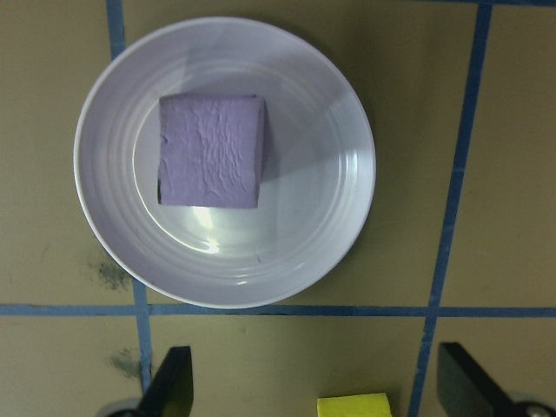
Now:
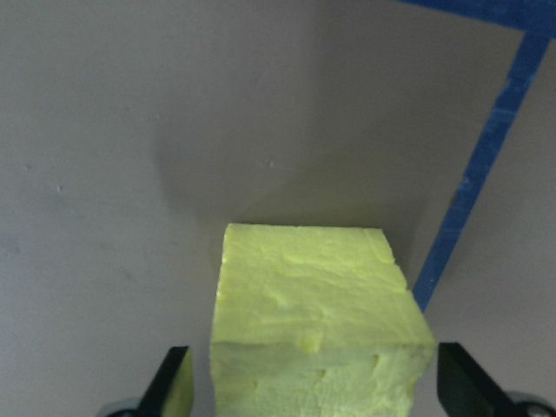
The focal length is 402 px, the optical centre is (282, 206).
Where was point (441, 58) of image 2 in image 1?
[395, 330]
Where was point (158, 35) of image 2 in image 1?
[288, 338]
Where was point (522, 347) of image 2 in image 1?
out of view
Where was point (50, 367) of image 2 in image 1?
out of view
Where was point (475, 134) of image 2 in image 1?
[417, 353]
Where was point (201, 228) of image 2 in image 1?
[306, 400]
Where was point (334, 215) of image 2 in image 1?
[363, 389]
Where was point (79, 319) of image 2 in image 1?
out of view
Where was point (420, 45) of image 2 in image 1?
[385, 328]
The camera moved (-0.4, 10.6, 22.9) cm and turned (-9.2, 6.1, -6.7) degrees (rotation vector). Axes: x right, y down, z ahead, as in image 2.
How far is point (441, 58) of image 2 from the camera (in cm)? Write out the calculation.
In image 1: (395, 330)
Lens distortion: small
Corrected for the turn = (395, 330) rotated by (9.2, -6.1, 6.7) degrees = (336, 269)
Shift in y = 269 − 58 = 211 px
Pixels from centre = 269 − 206 = 63 px
Depth = (focal length × move down − pixels from centre × move ahead) / shift = (402 × 10.6 − 63 × 22.9) / 211 = (4261.2 − 1442.7) / 211 = 2818.5 / 211 = 13.4 cm
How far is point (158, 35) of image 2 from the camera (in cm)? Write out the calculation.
In image 1: (288, 338)
Lens distortion: small
Corrected for the turn = (288, 338) rotated by (9.2, -6.1, 6.7) degrees = (234, 267)
Shift in y = 267 − 35 = 232 px
Pixels from centre = 267 − 206 = 61 px
Depth = (focal length × move down − pixels from centre × move ahead) / shift = (402 × 10.6 − 61 × 22.9) / 232 = (4261.2 − 1396.9) / 232 = 2864.3 / 232 = 12.3 cm
